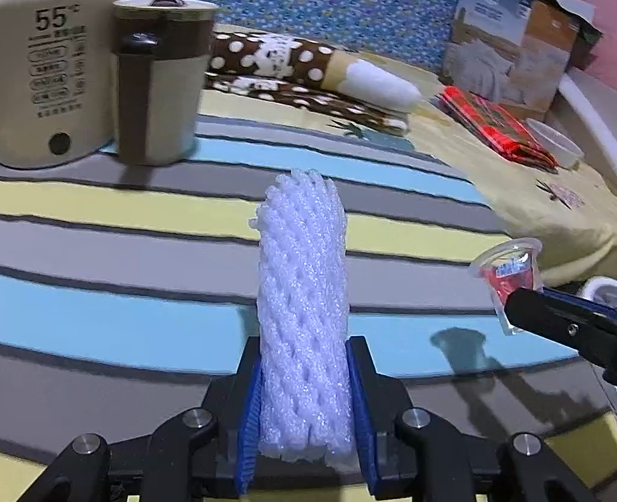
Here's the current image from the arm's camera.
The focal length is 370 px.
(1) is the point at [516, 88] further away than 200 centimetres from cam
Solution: no
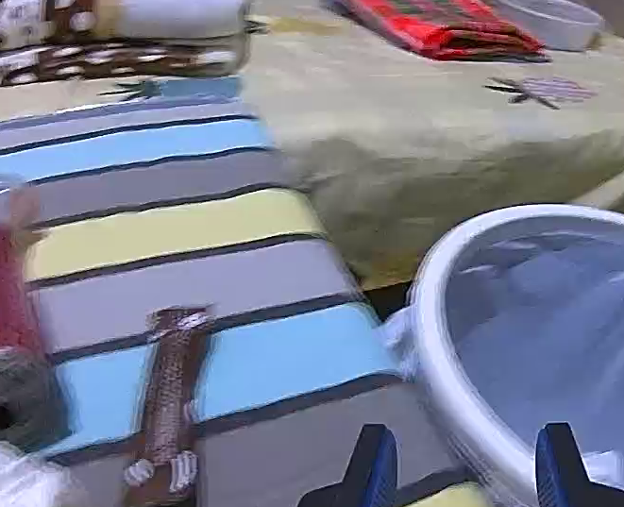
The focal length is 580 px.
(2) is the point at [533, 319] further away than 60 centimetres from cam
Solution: no
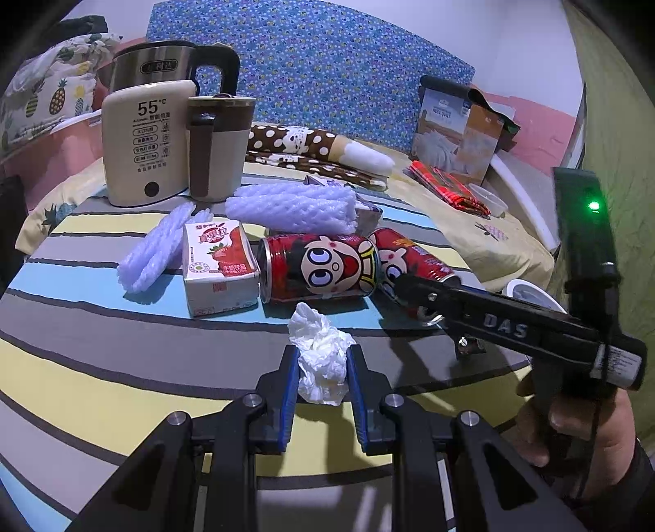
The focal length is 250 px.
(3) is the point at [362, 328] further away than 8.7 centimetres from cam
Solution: yes
